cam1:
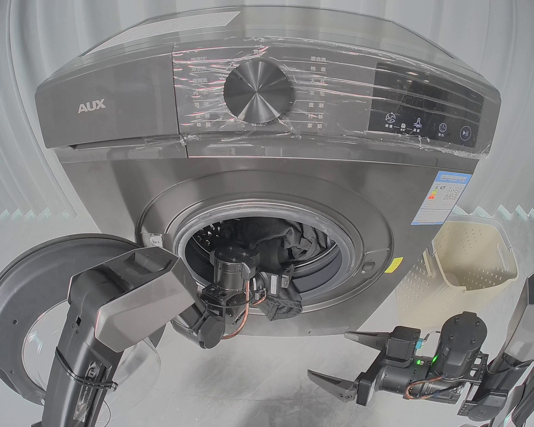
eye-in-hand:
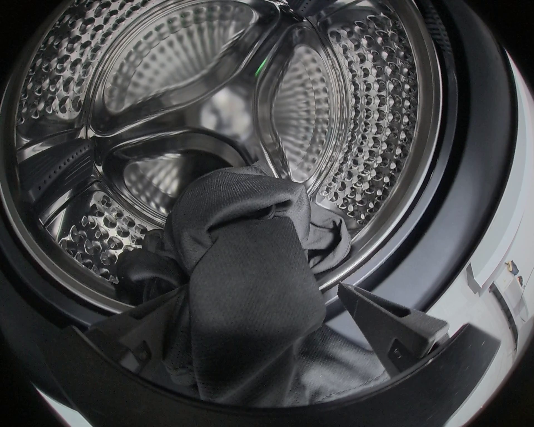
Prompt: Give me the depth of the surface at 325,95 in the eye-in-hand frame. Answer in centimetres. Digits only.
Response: 25.2

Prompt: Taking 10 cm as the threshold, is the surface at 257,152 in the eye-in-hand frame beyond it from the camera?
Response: Yes.

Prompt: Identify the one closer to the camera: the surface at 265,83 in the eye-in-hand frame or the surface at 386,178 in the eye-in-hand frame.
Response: surface at 265,83 in the eye-in-hand frame

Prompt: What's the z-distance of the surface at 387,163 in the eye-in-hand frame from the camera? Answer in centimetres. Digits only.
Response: 19.9

